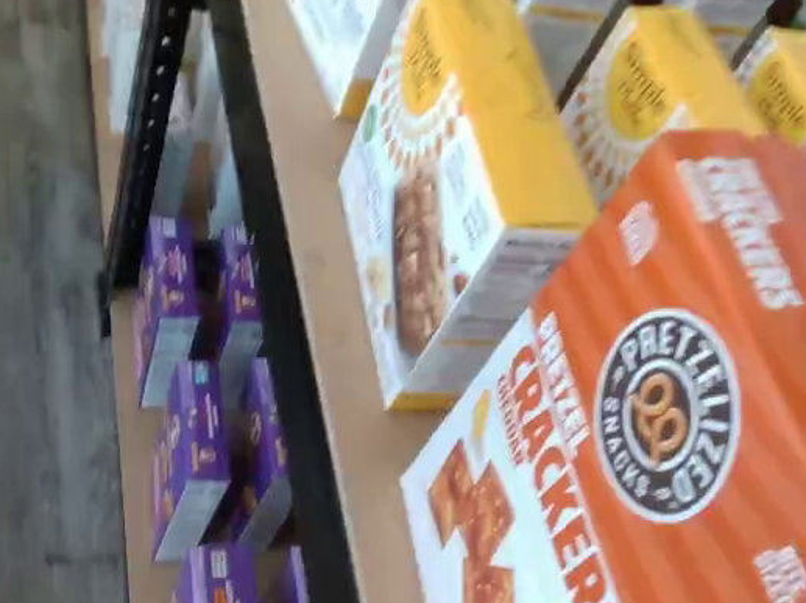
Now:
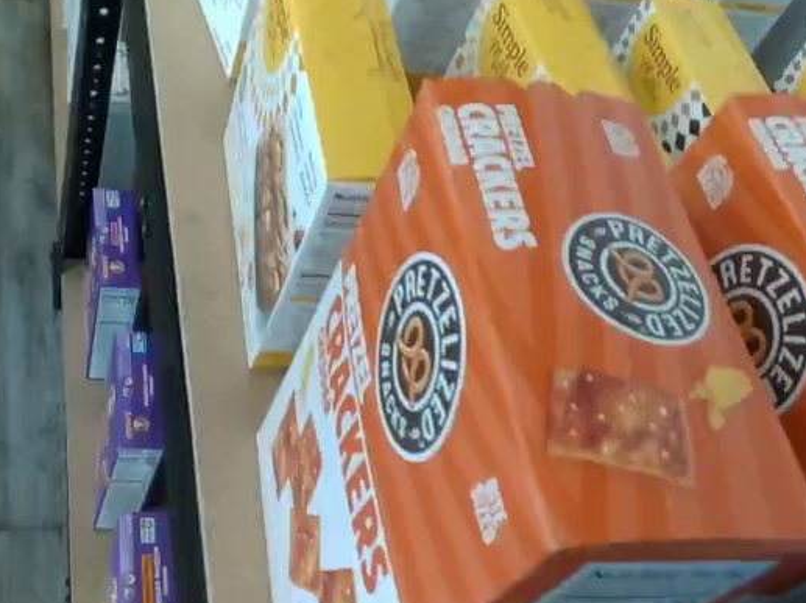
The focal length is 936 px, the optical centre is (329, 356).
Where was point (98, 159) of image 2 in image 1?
[152, 189]
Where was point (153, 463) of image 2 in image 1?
[219, 494]
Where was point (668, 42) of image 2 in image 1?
[790, 80]
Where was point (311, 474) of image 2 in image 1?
[495, 525]
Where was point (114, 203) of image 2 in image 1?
[170, 232]
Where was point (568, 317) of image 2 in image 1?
out of view
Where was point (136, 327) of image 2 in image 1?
[193, 356]
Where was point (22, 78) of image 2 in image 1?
[62, 107]
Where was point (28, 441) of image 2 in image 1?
[80, 471]
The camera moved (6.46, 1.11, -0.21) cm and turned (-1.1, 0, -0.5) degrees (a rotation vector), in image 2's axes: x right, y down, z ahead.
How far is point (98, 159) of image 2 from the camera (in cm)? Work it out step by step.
Same point in image 1: (152, 189)
Lens distortion: small
Corrected for the turn = (152, 189) rotated by (1.1, 0, 0.5) degrees = (153, 169)
Shift in x = 153 - 98 = 55 px
Pixels from centre = 153 - 329 = -176 px
Depth = (focal length × move right - pixels from centre × move ahead) / shift = (936 × 6.46 - (-176) × (-0.21)) / 55 = (6046.56 - 36.96) / 55 = 6009.6 / 55 = 109.3 cm
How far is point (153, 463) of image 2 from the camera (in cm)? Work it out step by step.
Same point in image 1: (219, 494)
Lens distortion: small
Corrected for the turn = (219, 494) rotated by (1.1, 0, 0.5) degrees = (218, 475)
Shift in x = 218 - 153 = 65 px
Pixels from centre = 218 - 329 = -111 px
Depth = (focal length × move right - pixels from centre × move ahead) / shift = (936 × 6.46 - (-111) × (-0.21)) / 65 = (6046.56 - 23.31) / 65 = 6023.25 / 65 = 92.7 cm
